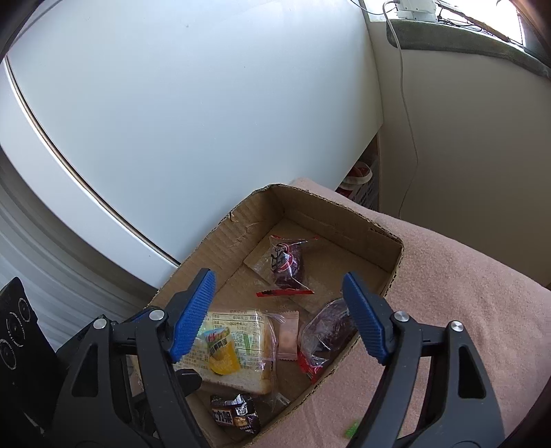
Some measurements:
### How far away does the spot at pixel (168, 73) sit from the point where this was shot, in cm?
Approximately 14.7 centimeters.

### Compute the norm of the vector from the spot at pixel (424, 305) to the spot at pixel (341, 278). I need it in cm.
roughly 9.0 centimeters

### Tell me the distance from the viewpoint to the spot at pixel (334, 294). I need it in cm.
The camera is 19.1 centimeters from the spot at pixel (334, 294).

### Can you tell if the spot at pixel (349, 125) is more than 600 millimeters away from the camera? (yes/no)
no

